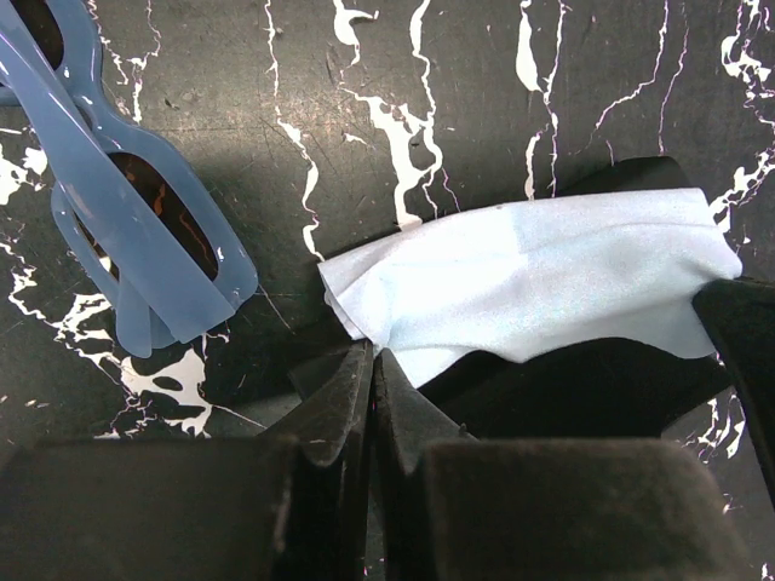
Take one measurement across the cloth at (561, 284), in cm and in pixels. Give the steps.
Actual span ~ 12.6 cm
Endpoints: (333, 308), (740, 266)
Span in pixels = sqrt((740 - 333)**2 + (308 - 266)**2) = 409 px
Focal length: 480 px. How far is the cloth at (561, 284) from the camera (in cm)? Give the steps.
Distance = focal length * actual span / span in pixels = 480 * 12.6 / 409 = 14.8 cm
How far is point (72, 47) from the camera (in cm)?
13.6
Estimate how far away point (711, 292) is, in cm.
14.2
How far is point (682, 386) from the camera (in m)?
0.196
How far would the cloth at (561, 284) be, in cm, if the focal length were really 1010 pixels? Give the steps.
Distance = focal length * actual span / span in pixels = 1010 * 12.6 / 409 = 31.1 cm
